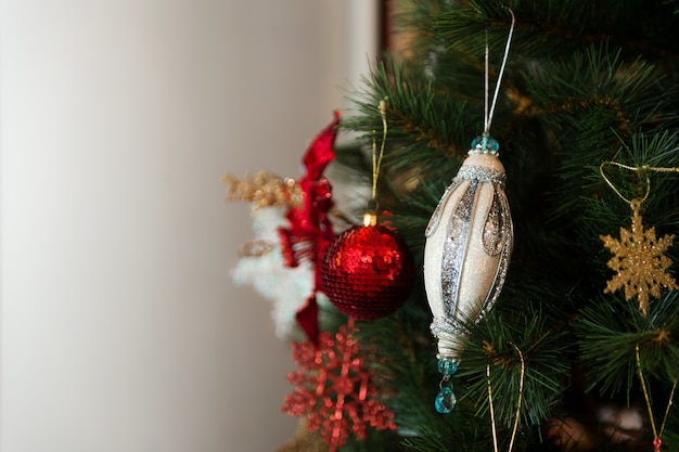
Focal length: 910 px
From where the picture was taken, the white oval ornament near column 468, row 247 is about 534mm away.
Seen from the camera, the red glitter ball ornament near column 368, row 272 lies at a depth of 593mm.
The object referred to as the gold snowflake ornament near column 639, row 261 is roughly 65mm long.
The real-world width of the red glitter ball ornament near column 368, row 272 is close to 60mm.
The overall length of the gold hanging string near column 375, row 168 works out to 88mm.
